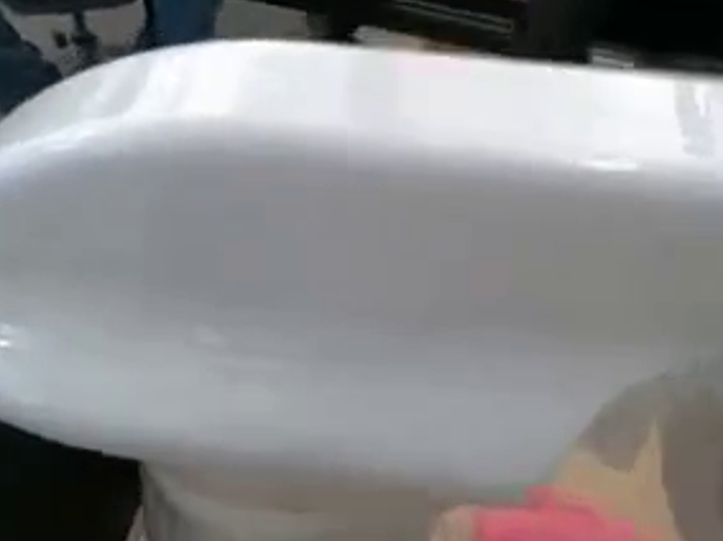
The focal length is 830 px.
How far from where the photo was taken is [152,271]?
67 mm

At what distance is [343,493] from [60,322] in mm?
29

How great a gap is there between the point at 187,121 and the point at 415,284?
22mm

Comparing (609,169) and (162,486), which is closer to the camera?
(609,169)

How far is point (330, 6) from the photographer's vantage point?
0.619 metres

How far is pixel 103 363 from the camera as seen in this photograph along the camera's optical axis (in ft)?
0.227

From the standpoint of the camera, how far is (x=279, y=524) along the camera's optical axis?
86mm

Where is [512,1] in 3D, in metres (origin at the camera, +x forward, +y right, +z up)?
(0.628, 0.117, 0.209)

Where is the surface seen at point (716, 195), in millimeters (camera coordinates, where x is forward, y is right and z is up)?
(63, 28, 6)

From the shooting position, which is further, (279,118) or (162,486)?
(162,486)

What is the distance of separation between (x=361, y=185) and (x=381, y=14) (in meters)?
0.590

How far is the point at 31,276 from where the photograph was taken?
0.067 m

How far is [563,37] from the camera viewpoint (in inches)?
6.04

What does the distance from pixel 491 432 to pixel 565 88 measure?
0.030 m

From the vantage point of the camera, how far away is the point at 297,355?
71 mm

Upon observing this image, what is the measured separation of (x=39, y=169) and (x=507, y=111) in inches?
1.43

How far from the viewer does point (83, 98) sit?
2.61 inches

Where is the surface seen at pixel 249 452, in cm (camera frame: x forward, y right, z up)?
(7.2, -0.9, -1.5)

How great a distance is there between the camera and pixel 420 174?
62mm

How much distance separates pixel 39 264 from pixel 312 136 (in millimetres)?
25

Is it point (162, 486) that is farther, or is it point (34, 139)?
point (162, 486)
